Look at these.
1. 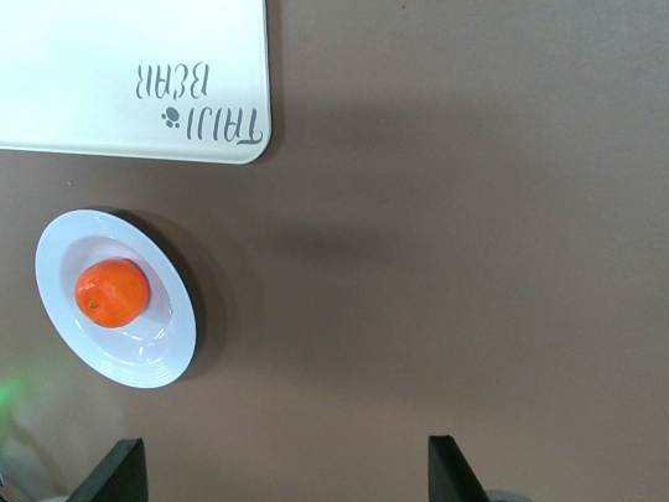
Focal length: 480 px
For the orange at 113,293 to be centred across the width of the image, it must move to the right.
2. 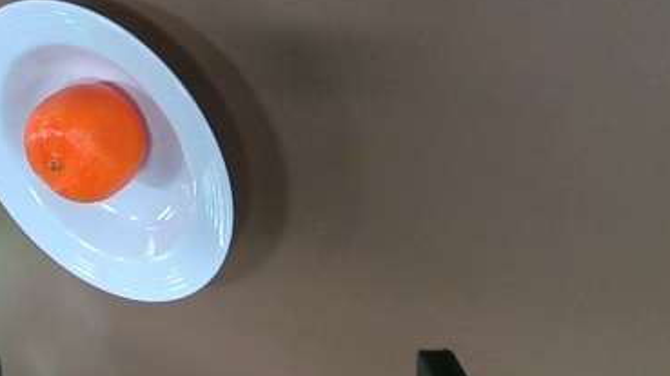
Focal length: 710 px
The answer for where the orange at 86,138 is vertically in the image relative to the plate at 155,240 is up.
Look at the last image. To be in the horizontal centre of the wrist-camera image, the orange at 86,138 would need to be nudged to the right.
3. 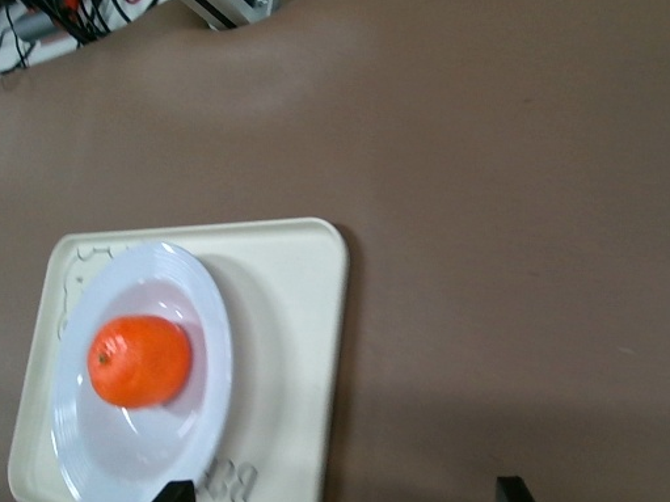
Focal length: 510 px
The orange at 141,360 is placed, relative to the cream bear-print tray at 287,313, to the left in this shot.
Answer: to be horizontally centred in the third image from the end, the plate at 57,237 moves right.
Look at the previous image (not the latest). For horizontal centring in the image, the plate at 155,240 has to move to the right.
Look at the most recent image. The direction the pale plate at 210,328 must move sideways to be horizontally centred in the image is right.
